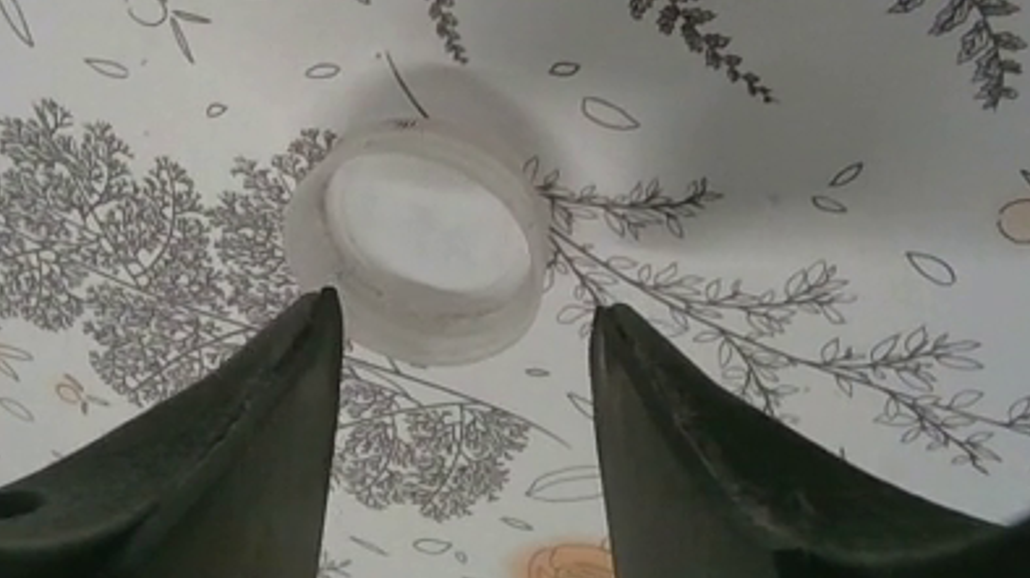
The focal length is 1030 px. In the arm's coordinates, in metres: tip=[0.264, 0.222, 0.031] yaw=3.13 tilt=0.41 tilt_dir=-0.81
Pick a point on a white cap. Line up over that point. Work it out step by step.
White cap: at (416, 239)
Where the gripper would land: (500, 242)
Gap right in the picture ≈ -0.014 m
Gap up in the picture ≈ -0.002 m
Picture right, in the arm's axes = (cos(yaw), sin(yaw)) = (cos(3.13), sin(3.13)) = (-1.000, 0.012)
Picture up, in the arm's axes = (-sin(yaw), cos(yaw)) = (-0.012, -1.000)
Move = gap right × picture right + gap up × picture up = -0.014 × (-1.000, 0.012) + (-0.002) × (-0.012, -1.000) = (0.014, 0.002) m
New position = tip + move = (0.264, 0.222) + (0.014, 0.002) = (0.278, 0.224) m
Distance to move = √(0.014² + 0.002²) = 0.014 m
Lined up before moving (within 0.02 m)? 0.014 < 0.02, so yes
